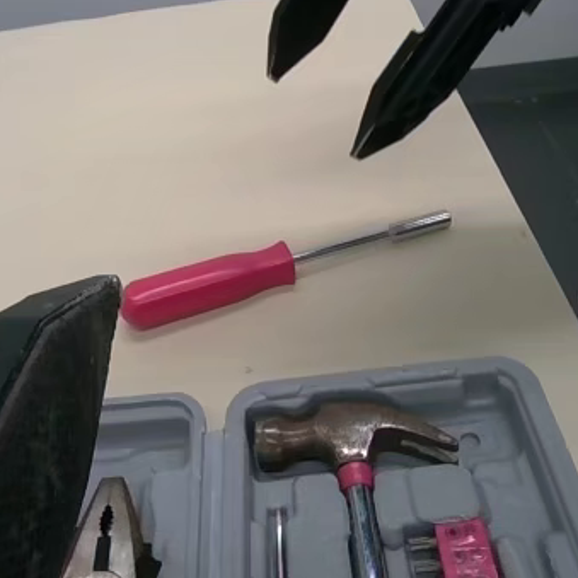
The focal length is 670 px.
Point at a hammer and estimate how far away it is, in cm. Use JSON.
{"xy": [345, 435], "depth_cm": 24.5}
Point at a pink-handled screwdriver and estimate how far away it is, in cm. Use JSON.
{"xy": [178, 294], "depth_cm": 31.6}
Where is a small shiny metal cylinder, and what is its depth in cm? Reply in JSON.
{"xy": [367, 553], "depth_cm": 21.4}
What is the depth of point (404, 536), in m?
0.22
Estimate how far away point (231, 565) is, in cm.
21.3
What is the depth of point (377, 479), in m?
0.23
